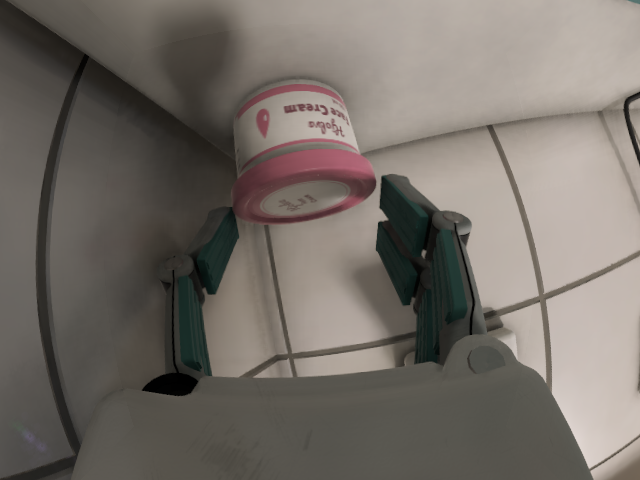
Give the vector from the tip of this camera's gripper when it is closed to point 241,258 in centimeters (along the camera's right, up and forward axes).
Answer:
(-5.0, -1.7, 5.9)

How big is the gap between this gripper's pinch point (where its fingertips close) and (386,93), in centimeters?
8.7

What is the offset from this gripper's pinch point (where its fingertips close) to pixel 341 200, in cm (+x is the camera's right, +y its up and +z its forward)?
(1.7, 1.6, 1.3)

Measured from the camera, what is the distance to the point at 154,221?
0.114 metres

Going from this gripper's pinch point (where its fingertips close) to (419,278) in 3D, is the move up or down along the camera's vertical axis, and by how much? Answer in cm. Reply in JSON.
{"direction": "down", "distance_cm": 2.1}

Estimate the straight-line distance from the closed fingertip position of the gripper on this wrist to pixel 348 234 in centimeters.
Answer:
7.5

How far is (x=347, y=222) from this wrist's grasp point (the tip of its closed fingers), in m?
0.077

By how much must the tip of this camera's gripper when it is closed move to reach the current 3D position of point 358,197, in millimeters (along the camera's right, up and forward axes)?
(26, 18, 11)

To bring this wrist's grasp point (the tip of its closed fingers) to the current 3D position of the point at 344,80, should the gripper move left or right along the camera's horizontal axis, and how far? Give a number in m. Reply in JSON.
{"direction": "right", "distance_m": 0.018}

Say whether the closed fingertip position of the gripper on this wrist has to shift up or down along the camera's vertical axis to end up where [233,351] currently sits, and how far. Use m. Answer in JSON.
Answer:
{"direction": "down", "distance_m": 0.071}

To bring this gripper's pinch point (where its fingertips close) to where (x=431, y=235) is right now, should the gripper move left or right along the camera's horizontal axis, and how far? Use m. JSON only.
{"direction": "right", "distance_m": 0.045}

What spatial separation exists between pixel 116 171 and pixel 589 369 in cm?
34.3

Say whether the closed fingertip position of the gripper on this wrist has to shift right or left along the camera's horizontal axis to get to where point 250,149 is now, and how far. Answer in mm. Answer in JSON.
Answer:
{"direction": "left", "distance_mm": 24}

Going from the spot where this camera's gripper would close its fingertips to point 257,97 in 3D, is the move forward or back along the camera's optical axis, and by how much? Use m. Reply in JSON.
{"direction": "back", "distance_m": 0.018}

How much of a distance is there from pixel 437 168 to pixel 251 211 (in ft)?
0.462

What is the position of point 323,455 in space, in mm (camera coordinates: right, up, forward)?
(0, -27, 27)

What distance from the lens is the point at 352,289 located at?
0.638 ft

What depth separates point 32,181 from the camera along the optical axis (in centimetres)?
5.4

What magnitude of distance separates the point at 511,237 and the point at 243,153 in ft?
0.611

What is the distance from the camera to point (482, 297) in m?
0.169
